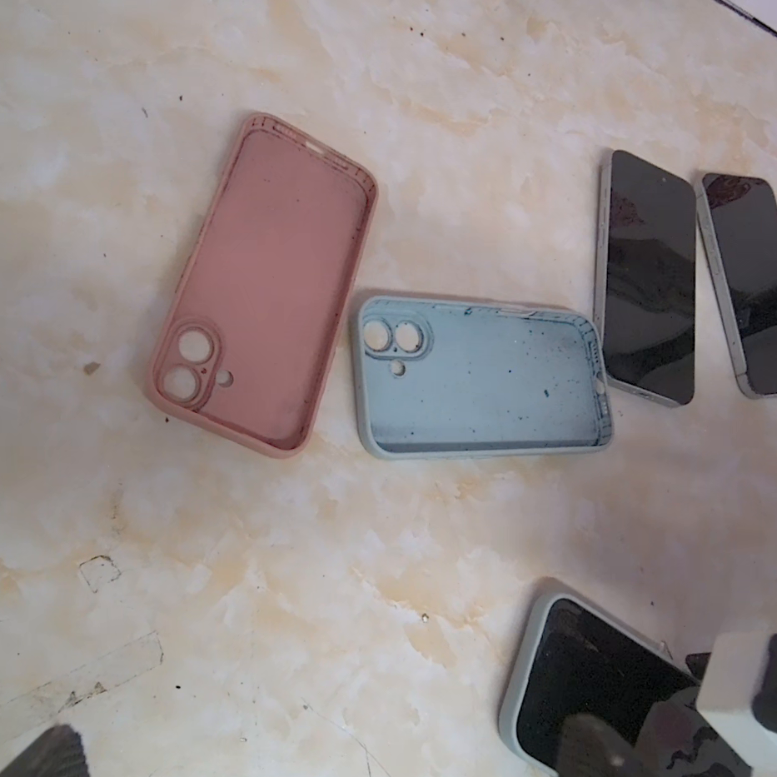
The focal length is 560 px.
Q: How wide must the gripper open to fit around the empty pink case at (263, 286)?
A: Roughly 0.08 metres
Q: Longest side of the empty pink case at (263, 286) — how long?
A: Roughly 0.15 metres
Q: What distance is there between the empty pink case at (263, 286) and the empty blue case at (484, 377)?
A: Roughly 0.12 metres
